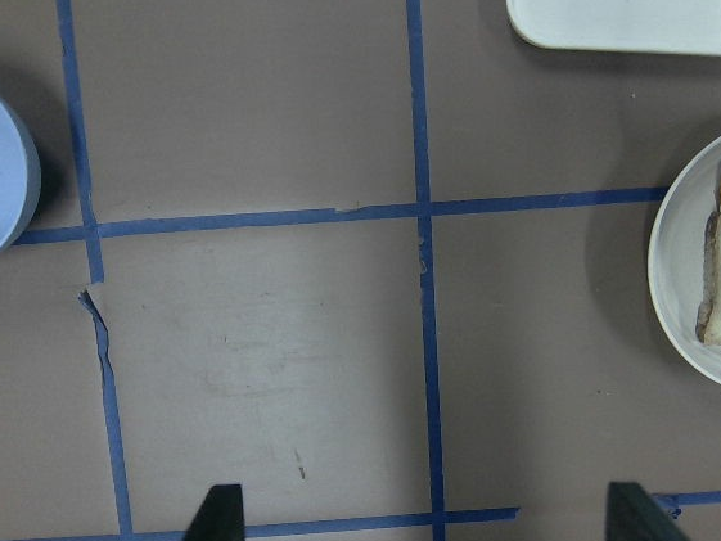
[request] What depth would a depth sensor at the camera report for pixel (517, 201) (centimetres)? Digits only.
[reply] 43.5
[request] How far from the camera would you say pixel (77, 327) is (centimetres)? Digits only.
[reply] 44.3
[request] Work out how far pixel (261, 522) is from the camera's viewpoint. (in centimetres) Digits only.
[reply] 45.9
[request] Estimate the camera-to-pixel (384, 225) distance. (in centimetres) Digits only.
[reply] 43.6
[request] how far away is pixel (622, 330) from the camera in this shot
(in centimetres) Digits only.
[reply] 44.5
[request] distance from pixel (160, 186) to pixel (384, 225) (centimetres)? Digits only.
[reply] 16.4
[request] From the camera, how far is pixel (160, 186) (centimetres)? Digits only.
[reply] 43.3
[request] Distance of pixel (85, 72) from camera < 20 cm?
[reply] no
